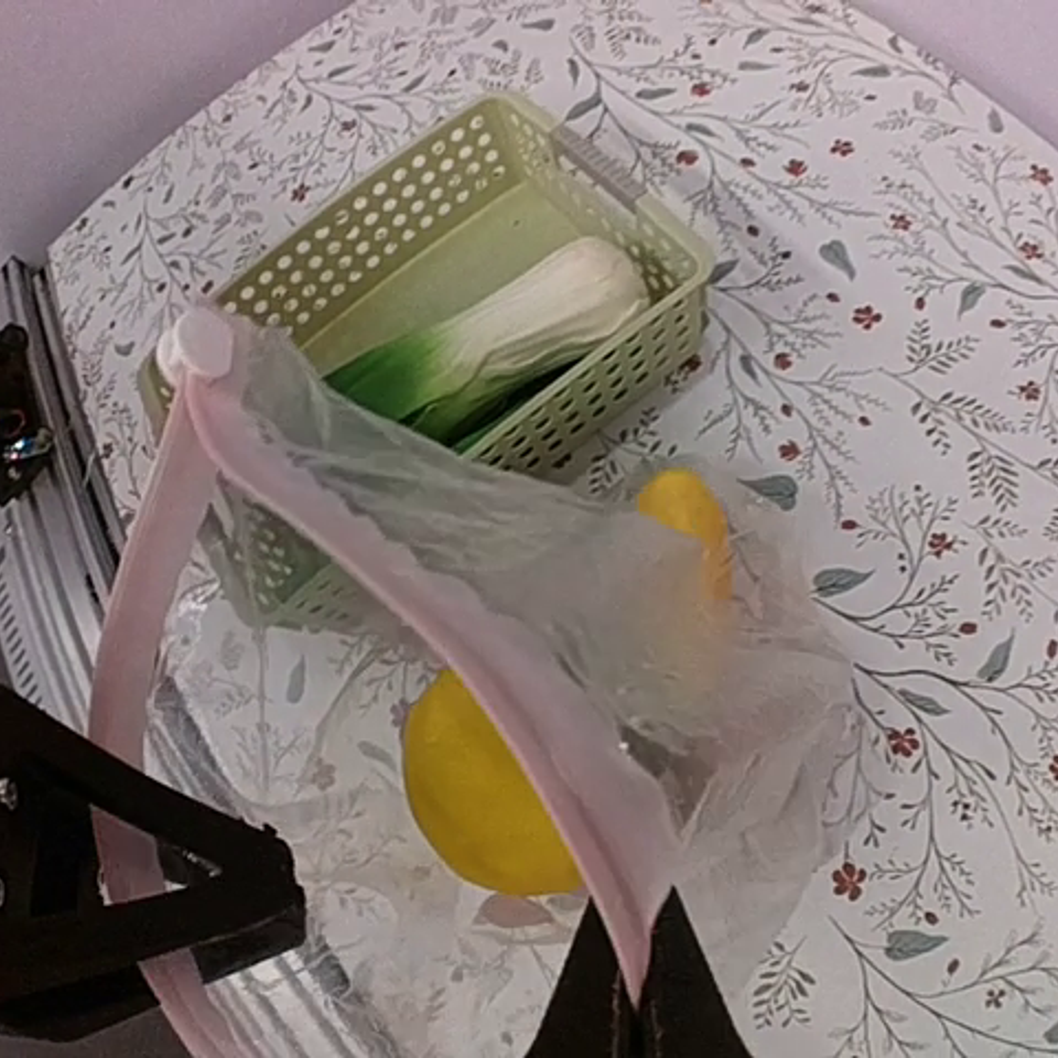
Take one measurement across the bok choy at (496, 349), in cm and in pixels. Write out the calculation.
True size ≈ 5.2 cm
Endpoints: (472, 304), (519, 392)
Size in pixels = √((519 − 472)² + (392 − 304)²) = 100 px
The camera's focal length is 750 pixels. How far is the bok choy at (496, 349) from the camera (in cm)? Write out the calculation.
Depth = focal length × true size / size in pixels = 750 × 5.2 / 100 = 39.0 cm
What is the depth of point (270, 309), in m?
0.43
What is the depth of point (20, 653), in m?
0.44
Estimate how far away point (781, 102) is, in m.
0.48
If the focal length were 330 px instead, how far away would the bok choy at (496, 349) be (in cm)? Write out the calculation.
Depth = focal length × true size / size in pixels = 330 × 5.2 / 100 = 17.2 cm
